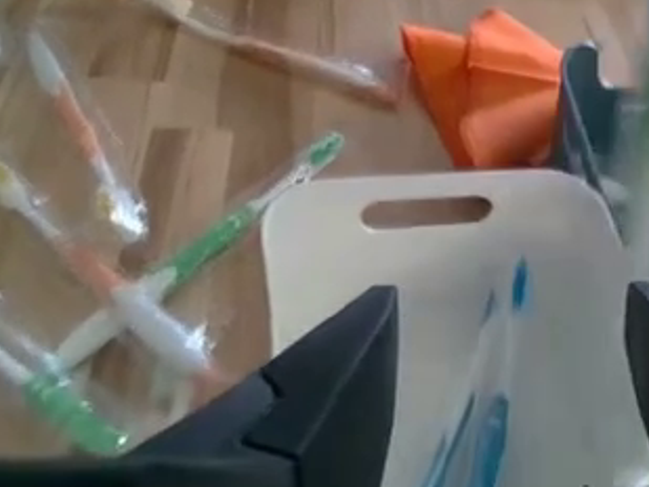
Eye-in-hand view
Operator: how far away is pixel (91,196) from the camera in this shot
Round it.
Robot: 36 cm
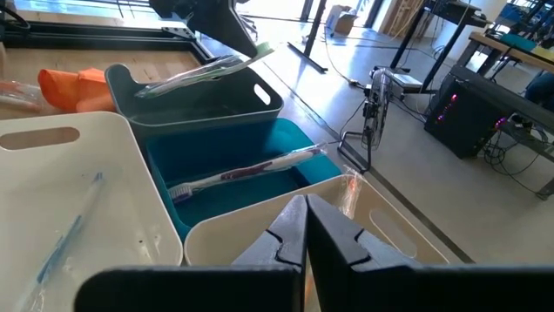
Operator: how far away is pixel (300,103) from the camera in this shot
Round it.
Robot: 244 cm
